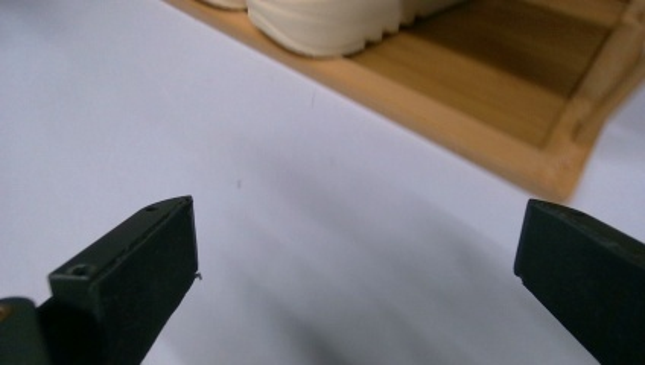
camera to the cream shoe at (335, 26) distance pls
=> Looks like 201 mm.
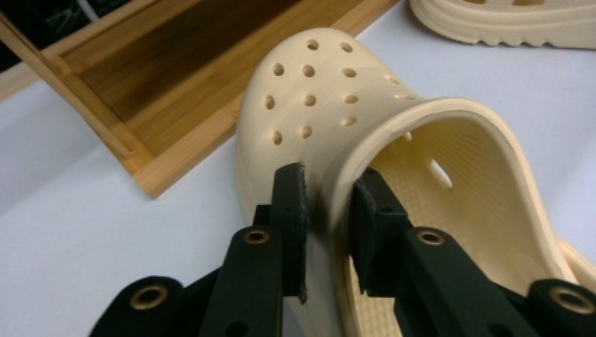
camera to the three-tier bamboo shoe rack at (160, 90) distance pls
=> Looks like 254 mm.
